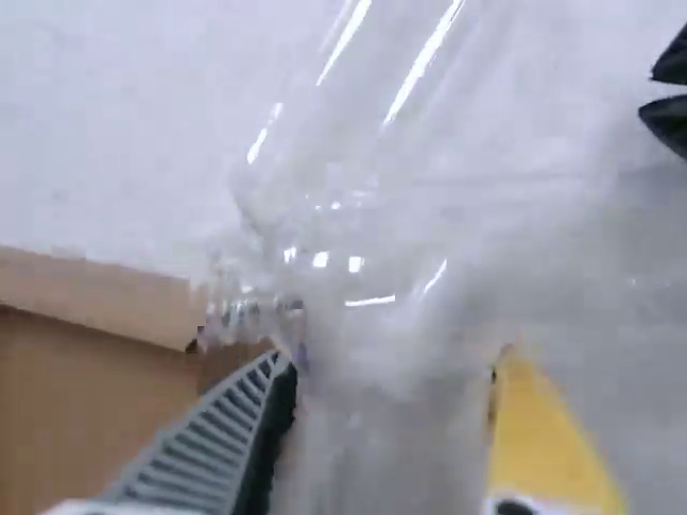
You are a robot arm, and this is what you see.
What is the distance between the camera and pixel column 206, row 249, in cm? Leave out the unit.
17.4
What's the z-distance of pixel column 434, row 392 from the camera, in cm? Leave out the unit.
15.1
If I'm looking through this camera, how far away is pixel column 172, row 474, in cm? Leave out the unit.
8.1
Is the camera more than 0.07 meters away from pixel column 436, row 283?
yep
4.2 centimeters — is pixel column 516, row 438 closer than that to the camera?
nope
